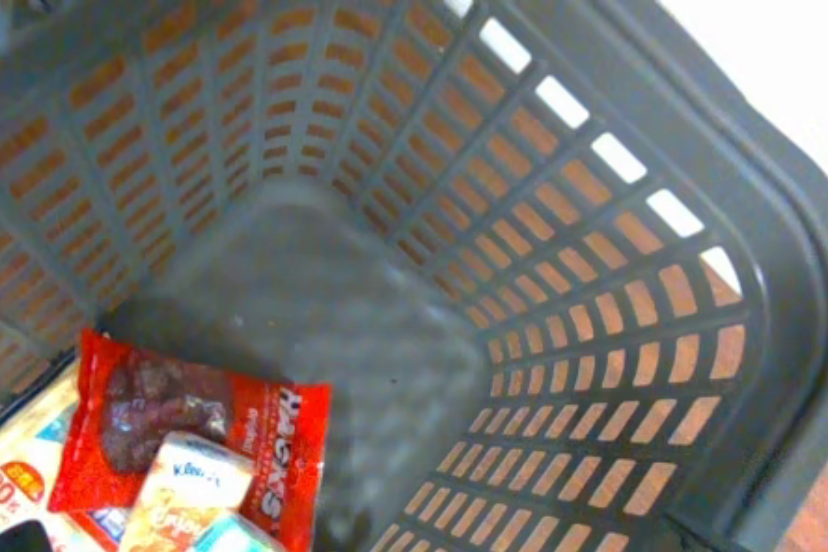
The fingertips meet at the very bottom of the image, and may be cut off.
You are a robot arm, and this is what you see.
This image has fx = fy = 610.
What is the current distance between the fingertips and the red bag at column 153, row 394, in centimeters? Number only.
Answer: 28.6
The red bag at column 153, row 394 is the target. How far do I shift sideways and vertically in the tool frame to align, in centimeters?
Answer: left 11.9 / down 11.5
